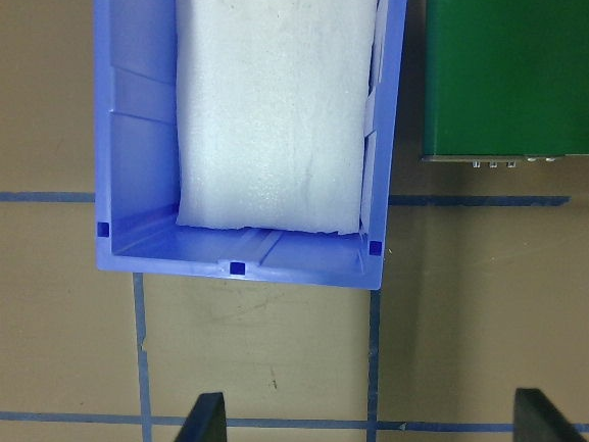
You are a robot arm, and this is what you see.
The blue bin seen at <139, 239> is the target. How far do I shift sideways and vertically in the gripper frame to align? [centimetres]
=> left 16.0, up 3.0
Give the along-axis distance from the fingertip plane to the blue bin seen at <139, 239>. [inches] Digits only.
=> 8.2
